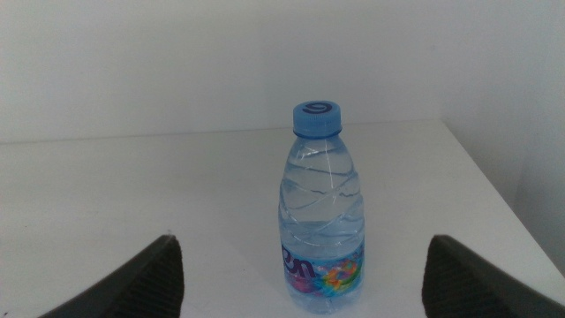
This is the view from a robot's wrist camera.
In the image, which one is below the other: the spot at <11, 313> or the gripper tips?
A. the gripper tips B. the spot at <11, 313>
B
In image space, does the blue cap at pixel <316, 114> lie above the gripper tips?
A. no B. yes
B
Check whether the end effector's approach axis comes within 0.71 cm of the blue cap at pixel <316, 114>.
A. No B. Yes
A
